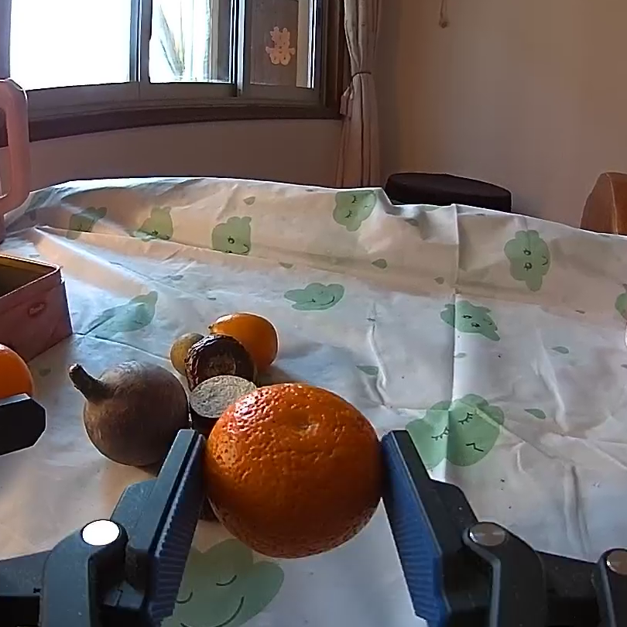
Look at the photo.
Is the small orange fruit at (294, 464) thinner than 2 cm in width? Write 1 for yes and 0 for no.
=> 0
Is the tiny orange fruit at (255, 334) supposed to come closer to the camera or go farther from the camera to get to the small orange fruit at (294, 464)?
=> closer
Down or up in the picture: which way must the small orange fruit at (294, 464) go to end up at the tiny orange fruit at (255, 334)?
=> up
